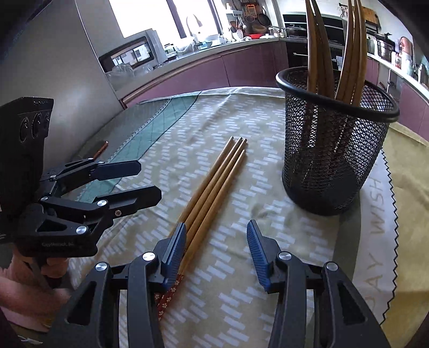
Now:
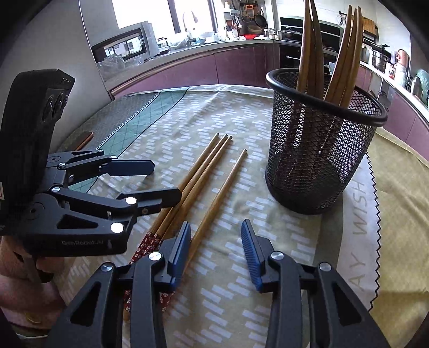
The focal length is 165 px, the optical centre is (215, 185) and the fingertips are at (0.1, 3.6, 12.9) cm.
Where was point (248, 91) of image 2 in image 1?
[259, 92]
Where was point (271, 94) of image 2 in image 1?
[283, 94]
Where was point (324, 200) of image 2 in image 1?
[342, 201]
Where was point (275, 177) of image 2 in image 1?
[292, 179]
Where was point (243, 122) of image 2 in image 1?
[257, 124]
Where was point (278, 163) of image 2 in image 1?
[294, 165]
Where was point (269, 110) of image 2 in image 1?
[282, 110]
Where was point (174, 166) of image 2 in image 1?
[190, 172]
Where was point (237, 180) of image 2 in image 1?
[253, 183]
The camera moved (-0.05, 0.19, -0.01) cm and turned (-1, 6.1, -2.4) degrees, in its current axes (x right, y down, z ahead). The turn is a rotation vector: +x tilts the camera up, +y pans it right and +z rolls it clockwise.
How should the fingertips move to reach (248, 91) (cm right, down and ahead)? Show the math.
Match in image 1: (259, 92)
Lens distortion: too large to triangulate
Estimated depth ≈ 26.3 cm
Right of the camera ≈ 6.0 cm
Down from the camera ≈ -17.4 cm
Offset = (right, down, depth) − fingertips = (6.0, -17.4, 26.3) − (0.1, 3.6, 12.9) = (5.9, -21.0, 13.4) cm
Between the fingers? no
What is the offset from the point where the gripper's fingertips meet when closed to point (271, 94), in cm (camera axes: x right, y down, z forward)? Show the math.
Match in image 1: (283, 94)
Lens distortion: too large to triangulate
Estimated depth ≈ 24.7 cm
Right of the camera ≈ 9.9 cm
Down from the camera ≈ -16.0 cm
Offset = (right, down, depth) − fingertips = (9.9, -16.0, 24.7) − (0.1, 3.6, 12.9) = (9.8, -19.6, 11.8) cm
Between the fingers? no
